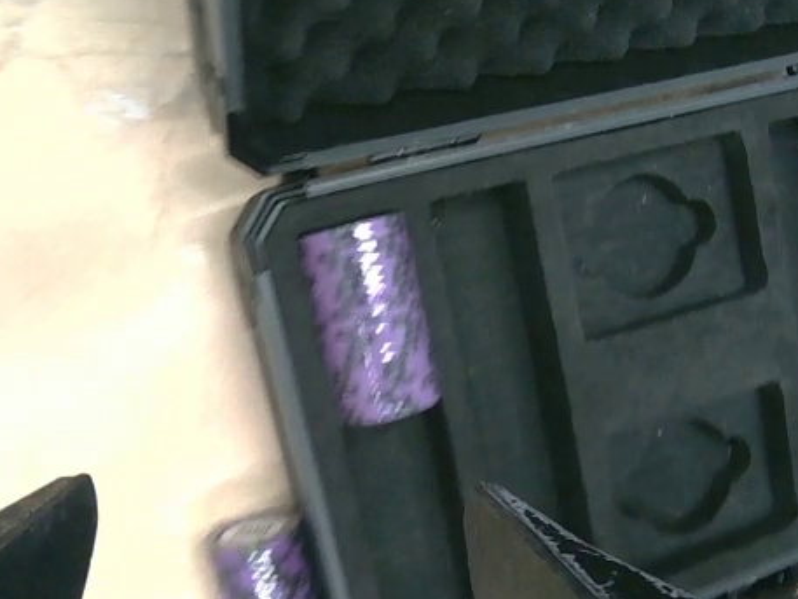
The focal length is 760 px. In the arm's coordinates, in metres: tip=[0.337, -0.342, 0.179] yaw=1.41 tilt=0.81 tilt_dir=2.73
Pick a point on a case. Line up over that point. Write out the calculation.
Case: pixel (638, 131)
Spot straight below the gripper: (191, 402)
Gap right in the image ≈ 0.169 m
Gap up in the image ≈ 0.109 m
Image right, in the arm's axes = (cos(yaw), sin(yaw)) = (cos(1.41), sin(1.41)) = (0.160, 0.987)
Image up, in the arm's axes = (-sin(yaw), cos(yaw)) = (-0.987, 0.160)
Move = gap right * image right + gap up * image up = 0.169 * (0.160, 0.987) + 0.109 * (-0.987, 0.160) = (-0.081, 0.184) m
New position = tip + move = (0.337, -0.342) + (-0.081, 0.184) = (0.256, -0.158) m
Length of the move = sqrt((-0.081)^2 + 0.184^2) = 0.201 m
Lined up before the move (within 0.02 m)? 0.201 >= 0.02, so no
